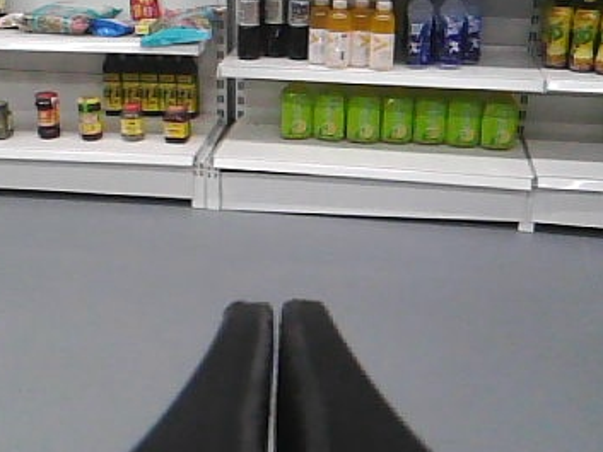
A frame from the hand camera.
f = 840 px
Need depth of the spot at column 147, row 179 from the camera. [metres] 2.400 m
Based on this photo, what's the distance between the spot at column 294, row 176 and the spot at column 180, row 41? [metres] 0.490 m
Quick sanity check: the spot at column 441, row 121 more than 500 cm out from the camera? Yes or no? No
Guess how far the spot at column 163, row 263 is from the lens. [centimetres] 212.3 cm
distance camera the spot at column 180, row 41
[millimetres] 2287 mm
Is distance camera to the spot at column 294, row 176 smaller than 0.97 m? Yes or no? No
